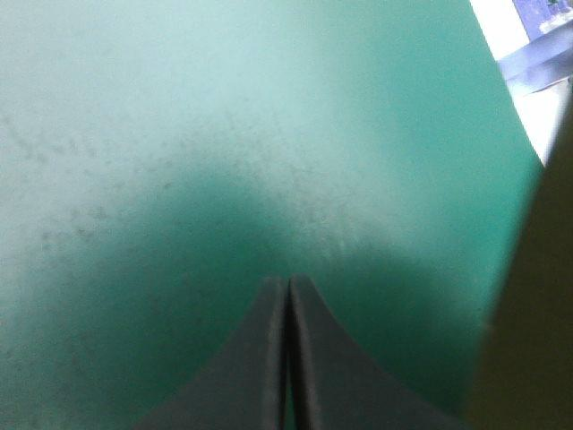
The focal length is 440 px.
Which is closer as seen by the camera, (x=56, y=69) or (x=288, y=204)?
(x=56, y=69)

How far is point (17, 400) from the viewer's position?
22.9cm

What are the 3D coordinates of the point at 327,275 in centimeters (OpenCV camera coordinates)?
(3.8, 7.0, 37.6)

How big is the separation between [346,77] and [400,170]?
0.116 meters

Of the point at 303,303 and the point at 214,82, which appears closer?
the point at 303,303

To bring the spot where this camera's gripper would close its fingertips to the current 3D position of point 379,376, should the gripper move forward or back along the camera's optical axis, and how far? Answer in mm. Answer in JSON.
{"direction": "back", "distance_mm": 48}

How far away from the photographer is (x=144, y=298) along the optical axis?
0.281 m

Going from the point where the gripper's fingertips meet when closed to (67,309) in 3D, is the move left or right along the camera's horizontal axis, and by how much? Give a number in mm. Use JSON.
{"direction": "left", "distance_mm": 124}

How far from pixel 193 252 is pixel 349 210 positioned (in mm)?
167

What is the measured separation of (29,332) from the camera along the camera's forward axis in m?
0.240

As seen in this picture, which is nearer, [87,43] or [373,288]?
[87,43]

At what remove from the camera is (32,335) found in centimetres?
24.1

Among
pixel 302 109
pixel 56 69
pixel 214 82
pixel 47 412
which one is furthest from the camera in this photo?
pixel 302 109

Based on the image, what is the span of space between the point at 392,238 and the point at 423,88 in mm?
223

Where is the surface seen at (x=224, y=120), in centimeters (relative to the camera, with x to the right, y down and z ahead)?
(-4.7, -5.8, 35.6)

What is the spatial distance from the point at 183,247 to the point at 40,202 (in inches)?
3.59

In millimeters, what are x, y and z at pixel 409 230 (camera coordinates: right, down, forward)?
(132, 39, 461)

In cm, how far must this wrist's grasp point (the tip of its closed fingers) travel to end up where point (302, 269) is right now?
24.5

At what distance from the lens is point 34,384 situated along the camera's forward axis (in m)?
0.235

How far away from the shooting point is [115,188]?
0.945 ft

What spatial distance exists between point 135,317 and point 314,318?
0.212m

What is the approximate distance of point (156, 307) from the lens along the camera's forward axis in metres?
0.283

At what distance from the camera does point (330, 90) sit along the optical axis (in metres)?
0.448

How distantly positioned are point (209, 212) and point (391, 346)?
0.207m

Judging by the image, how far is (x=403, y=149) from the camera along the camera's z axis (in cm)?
49.6

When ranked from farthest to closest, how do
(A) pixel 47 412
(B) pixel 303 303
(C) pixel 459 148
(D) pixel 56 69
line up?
(C) pixel 459 148 → (D) pixel 56 69 → (A) pixel 47 412 → (B) pixel 303 303

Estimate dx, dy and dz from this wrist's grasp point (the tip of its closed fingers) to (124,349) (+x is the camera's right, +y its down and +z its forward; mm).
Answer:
(-96, 62, 146)
